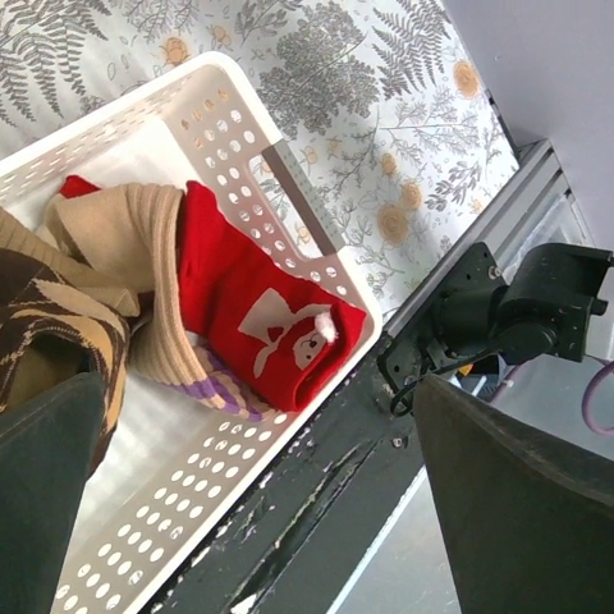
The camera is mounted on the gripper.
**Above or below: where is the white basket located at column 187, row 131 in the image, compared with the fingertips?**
above

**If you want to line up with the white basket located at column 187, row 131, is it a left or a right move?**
left

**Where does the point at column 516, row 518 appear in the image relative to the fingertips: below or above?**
below

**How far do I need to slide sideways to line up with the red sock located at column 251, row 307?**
left: 0.9 cm

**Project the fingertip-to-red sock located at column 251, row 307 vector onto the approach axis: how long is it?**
approx. 15.8 cm

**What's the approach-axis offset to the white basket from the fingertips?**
approx. 25.4 cm

